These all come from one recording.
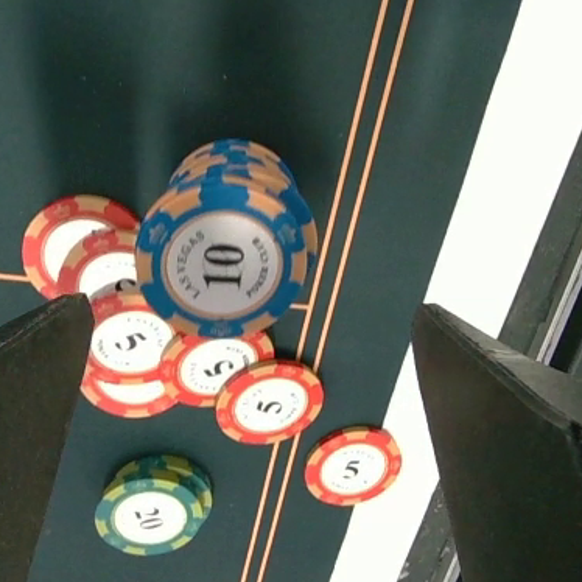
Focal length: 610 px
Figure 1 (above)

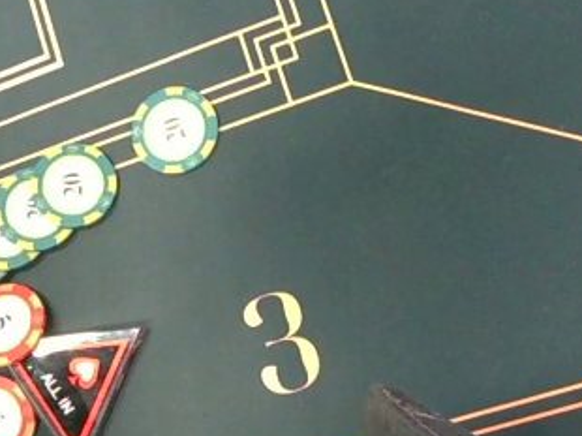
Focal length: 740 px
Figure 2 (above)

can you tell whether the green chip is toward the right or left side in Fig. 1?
Left.

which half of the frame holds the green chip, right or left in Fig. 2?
Left.

